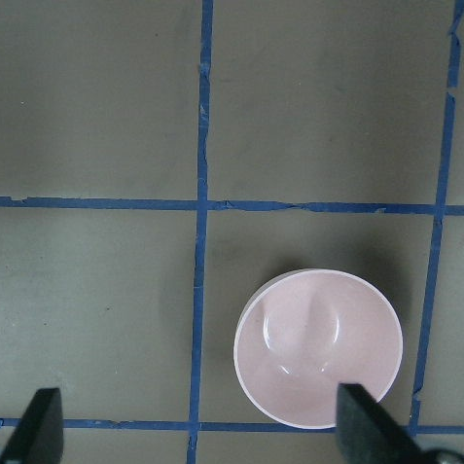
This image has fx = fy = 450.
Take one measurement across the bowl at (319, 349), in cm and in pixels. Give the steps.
Real span ≈ 14.8 cm
Edge pixels: (233, 349), (402, 349)
Apparent span = 402 − 233 = 169 px
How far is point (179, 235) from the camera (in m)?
0.45
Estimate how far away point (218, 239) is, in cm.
45.2
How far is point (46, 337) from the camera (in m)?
0.47
